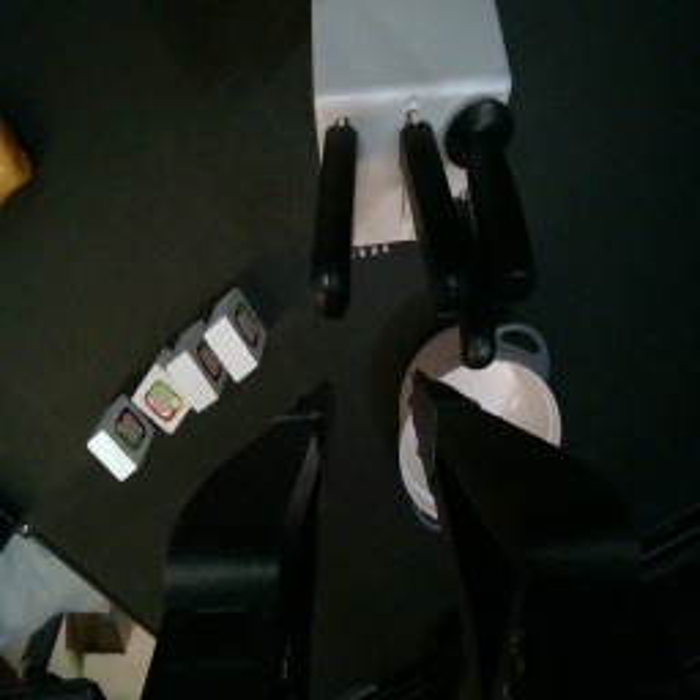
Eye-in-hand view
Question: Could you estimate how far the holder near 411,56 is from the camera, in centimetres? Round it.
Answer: About 16 cm

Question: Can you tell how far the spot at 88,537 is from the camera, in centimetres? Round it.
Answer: About 43 cm

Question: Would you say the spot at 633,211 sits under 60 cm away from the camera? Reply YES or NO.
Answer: YES

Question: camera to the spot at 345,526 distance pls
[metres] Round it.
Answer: About 0.42 m

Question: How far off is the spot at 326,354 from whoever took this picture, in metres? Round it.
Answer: About 0.34 m

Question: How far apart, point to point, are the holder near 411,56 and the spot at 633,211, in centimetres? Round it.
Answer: About 23 cm

